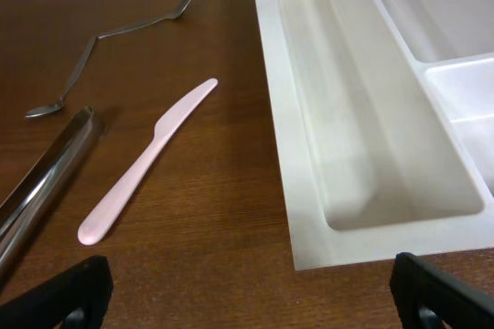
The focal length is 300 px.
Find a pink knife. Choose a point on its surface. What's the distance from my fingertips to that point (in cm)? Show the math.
Where the fingertips would meet: at (250, 270), depth ≈ 9.5 cm
Pink knife: at (101, 218), depth ≈ 21.8 cm
Ahead = object depth − fingertip depth = 21.8 − 9.5 = 12.3 cm
Right of the fingertips ≈ -11.2 cm
Down from the fingertips ≈ 0.6 cm
Total distance = √(ahead² + right² + down²) = √(12.3² + (-11.2)² + 0.6²) = 16.6 cm
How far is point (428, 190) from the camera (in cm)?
18.2
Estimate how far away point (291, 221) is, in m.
0.15
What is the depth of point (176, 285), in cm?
18.9
